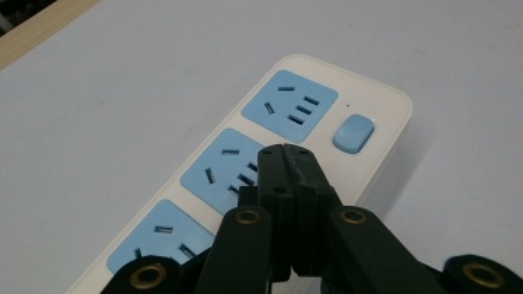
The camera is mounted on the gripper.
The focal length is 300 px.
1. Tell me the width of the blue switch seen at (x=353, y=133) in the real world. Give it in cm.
1.2
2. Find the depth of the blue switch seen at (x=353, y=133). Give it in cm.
12.7
